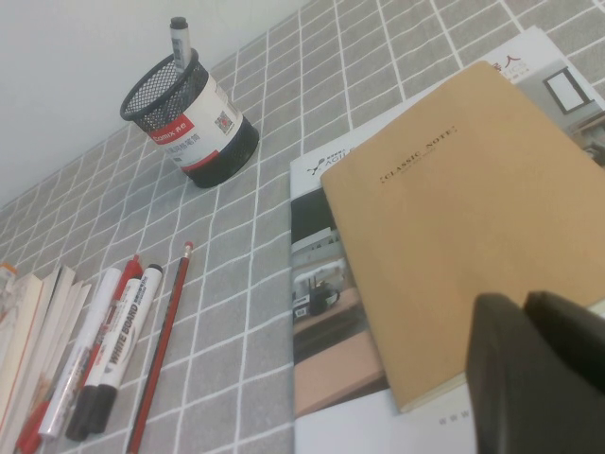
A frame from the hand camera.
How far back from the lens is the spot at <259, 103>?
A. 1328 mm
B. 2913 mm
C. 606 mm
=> C. 606 mm
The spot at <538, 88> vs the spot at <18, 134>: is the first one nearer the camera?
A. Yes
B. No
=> A. Yes
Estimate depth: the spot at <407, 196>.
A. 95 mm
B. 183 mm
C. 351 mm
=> C. 351 mm
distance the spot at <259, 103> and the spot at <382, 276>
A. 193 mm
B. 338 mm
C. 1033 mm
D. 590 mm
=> B. 338 mm
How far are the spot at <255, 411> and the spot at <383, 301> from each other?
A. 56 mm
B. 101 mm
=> B. 101 mm
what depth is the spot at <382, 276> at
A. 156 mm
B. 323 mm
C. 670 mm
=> B. 323 mm
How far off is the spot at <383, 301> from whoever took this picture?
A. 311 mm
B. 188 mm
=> A. 311 mm
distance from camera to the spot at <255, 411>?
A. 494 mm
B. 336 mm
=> B. 336 mm
